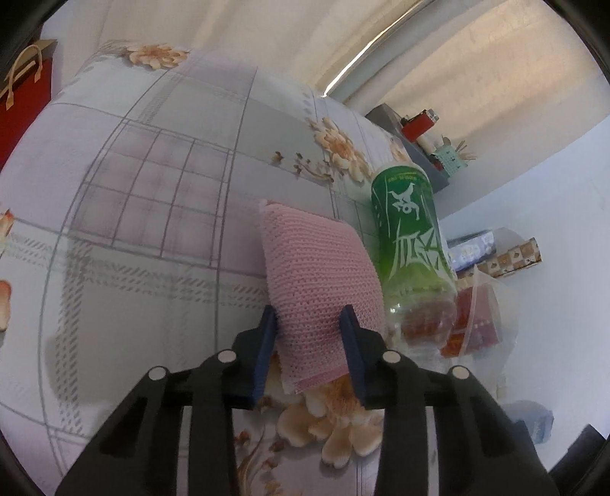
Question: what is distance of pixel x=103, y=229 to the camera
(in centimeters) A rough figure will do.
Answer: 10 centimeters.

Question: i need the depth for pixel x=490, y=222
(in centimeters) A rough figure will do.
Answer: 117 centimeters.

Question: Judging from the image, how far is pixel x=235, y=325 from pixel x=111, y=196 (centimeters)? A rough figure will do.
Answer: 11 centimeters.

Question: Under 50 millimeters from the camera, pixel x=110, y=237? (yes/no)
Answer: No.

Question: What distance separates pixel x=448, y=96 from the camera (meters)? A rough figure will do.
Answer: 0.83 meters.

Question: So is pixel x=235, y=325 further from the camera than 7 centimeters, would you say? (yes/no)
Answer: Yes.

